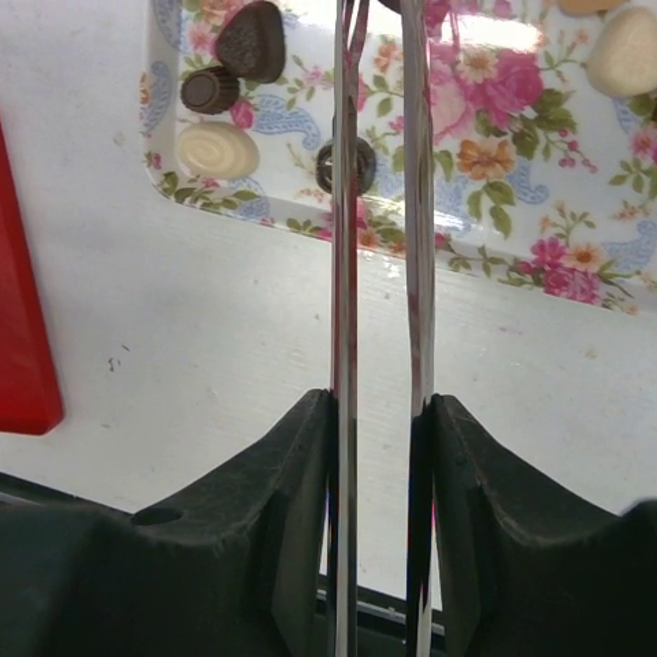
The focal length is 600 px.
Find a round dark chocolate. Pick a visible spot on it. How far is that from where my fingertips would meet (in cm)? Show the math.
Where the fingertips would meet: pixel (378, 400), depth ≈ 14.9 cm
Round dark chocolate: pixel (212, 85), depth ≈ 26.0 cm
Ahead = object depth - fingertip depth = 26.0 - 14.9 = 11.1 cm
Right of the fingertips ≈ -7.5 cm
Down from the fingertips ≈ -12.5 cm
Total distance = √(ahead² + right² + down²) = √(11.1² + (-7.5)² + (-12.5)²) = 18.3 cm
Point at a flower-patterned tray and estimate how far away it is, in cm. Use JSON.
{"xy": [615, 211], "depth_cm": 26.6}
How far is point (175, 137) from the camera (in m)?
0.289
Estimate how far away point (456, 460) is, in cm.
9.8
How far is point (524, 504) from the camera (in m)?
0.078
